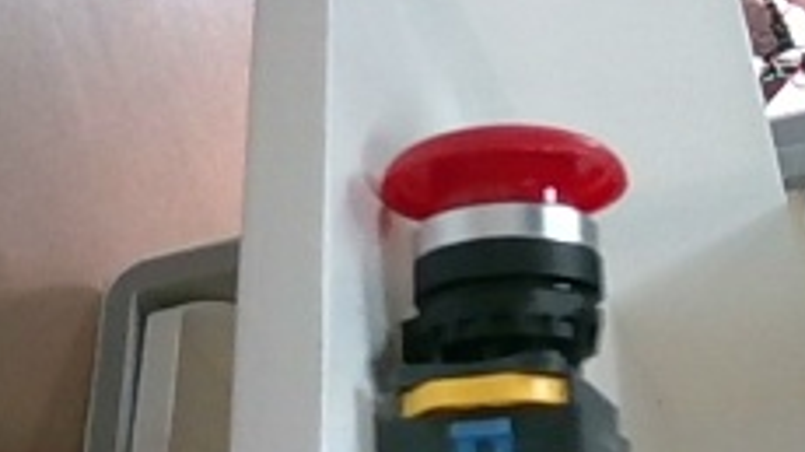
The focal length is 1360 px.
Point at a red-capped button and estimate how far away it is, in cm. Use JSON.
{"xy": [477, 162], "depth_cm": 23.2}
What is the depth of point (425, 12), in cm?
30.8
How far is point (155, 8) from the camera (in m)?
0.505
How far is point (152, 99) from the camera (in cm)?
49.0
